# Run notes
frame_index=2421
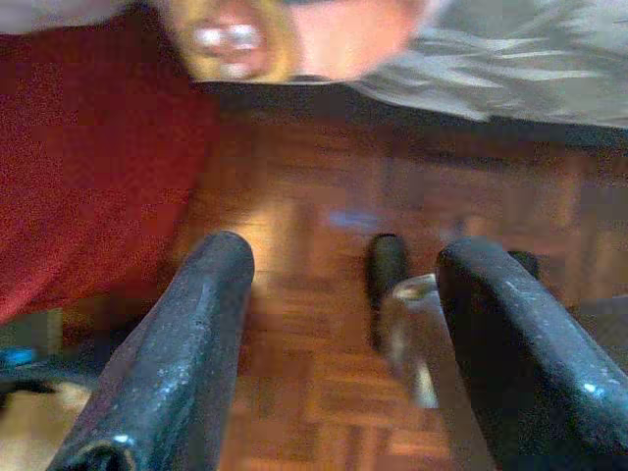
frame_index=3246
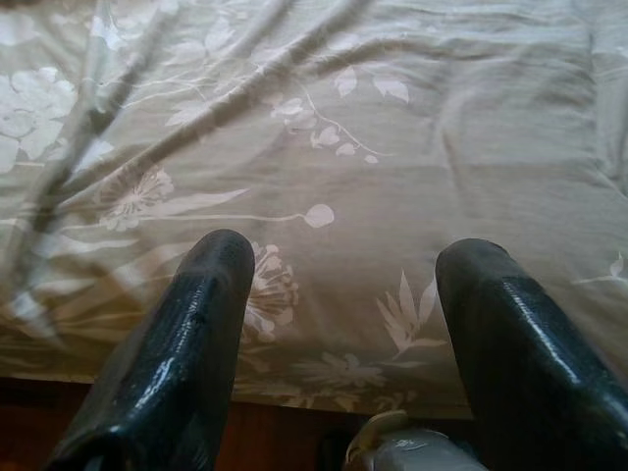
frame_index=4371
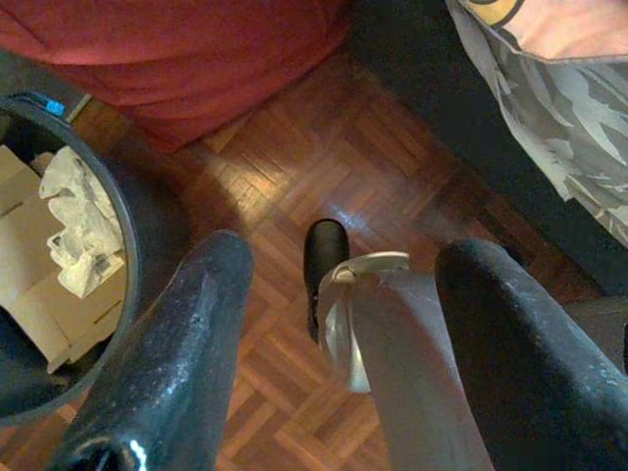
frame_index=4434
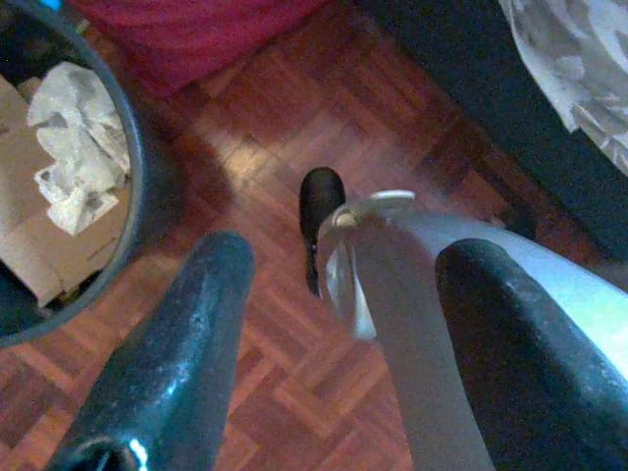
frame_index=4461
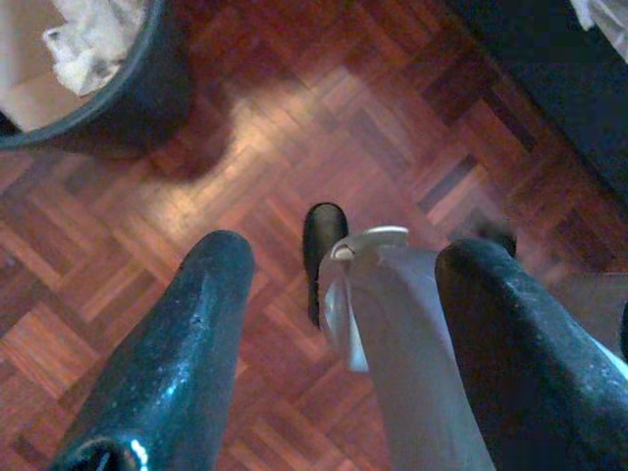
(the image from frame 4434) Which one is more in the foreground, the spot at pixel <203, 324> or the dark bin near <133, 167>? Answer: The spot at pixel <203, 324>
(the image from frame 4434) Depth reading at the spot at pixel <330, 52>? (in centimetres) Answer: Approximately 60.8 cm
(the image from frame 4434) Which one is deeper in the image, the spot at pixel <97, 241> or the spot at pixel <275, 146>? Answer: The spot at pixel <275, 146>
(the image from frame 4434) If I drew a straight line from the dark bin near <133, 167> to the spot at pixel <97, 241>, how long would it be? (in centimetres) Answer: Approximately 18.4 cm
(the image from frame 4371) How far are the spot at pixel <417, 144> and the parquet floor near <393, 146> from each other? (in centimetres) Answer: Approximately 3.7 cm
